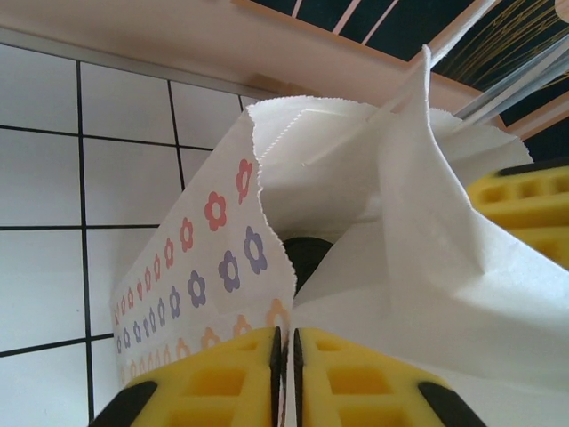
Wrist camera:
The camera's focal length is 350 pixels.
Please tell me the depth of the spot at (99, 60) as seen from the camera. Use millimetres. 405 millimetres.
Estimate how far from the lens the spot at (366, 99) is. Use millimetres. 644 millimetres.
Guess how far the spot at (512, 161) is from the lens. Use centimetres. 19.2 centimetres.
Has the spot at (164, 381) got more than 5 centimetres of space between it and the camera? Yes.
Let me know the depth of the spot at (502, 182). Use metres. 0.142 metres.
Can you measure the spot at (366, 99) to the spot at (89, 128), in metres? 0.470 metres.
